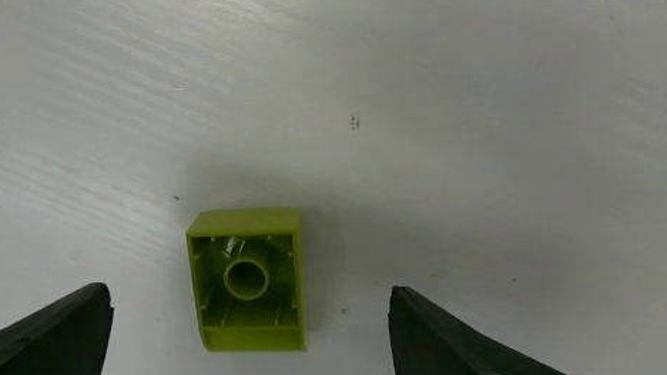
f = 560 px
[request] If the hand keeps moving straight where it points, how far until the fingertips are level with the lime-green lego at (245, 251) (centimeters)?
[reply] 1.6 centimetres
